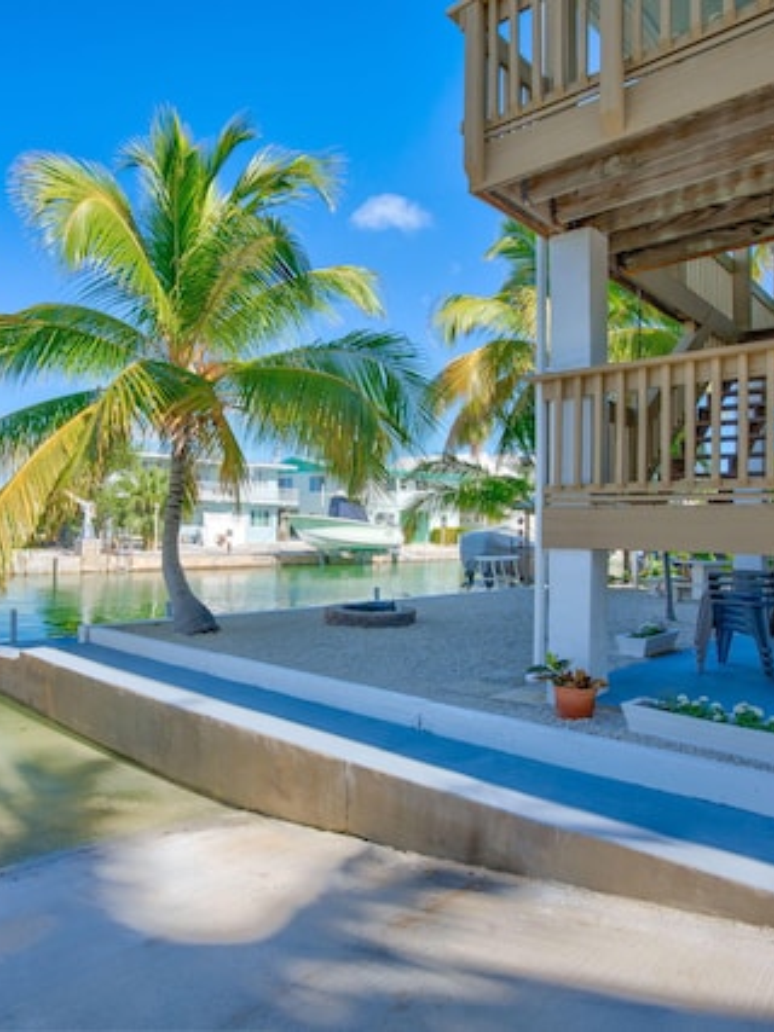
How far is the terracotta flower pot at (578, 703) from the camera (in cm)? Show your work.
Edges: (553, 702), (596, 702)
True size: about 27.6 cm
Size in pixels = 596 - 553 = 43 px
Focal length: about 760 px
Depth = focal length * true size / size in pixels = 760 * 27.6 / 43 = 487.8 cm
